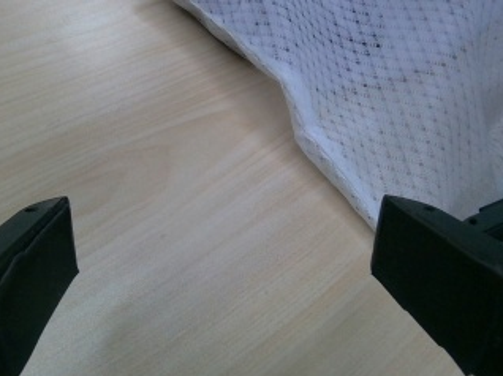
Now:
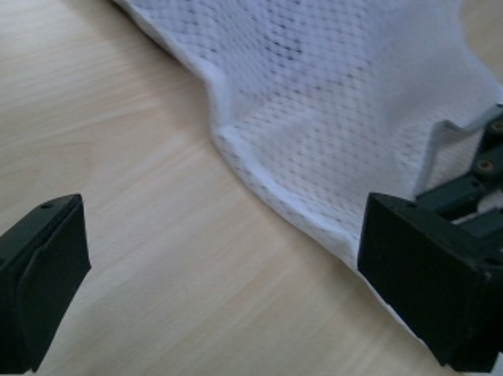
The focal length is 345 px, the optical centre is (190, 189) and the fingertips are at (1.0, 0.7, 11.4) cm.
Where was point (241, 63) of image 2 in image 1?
[315, 61]
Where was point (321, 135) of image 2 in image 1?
[413, 132]
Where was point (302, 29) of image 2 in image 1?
[381, 22]
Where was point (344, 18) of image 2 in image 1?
[429, 5]
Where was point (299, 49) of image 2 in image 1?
[378, 43]
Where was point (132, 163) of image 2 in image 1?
[208, 165]
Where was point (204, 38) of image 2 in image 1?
[277, 38]
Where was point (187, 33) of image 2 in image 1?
[259, 35]
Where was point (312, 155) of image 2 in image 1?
[405, 155]
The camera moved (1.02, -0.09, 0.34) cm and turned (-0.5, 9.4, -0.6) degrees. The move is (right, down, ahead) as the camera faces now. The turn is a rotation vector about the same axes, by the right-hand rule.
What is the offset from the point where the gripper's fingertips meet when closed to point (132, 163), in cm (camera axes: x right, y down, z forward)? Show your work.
Match in image 1: (208, 165)
Lens distortion: small
Corrected for the turn = (208, 165) rotated by (0.5, -9.4, 0.6) degrees = (151, 162)
Shift in x = 151 - 132 = 19 px
Pixels from centre = 151 - 190 = -39 px
Depth = (focal length * move right - pixels from centre * move ahead) / shift = (345 * 1.02 - (-39) * 0.34) / 19 = (351.9 - (-13.26)) / 19 = 365.16 / 19 = 19.2 cm
Right of the camera = (x - centre x) * depth / focal length = (132 - 190) * 19.2 / 345 = -3.2 cm
Down from the camera = (y - centre y) * depth / focal length = (163 - 189) * 19.2 / 345 = -1.4 cm
From the fingertips = (right, down, depth) - fingertips = (-3.2, -1.4, 19.2) - (1.0, 0.7, 11.4) = (-4.2, -2.1, 7.8) cm
Would the fingertips close on that exact spot? no
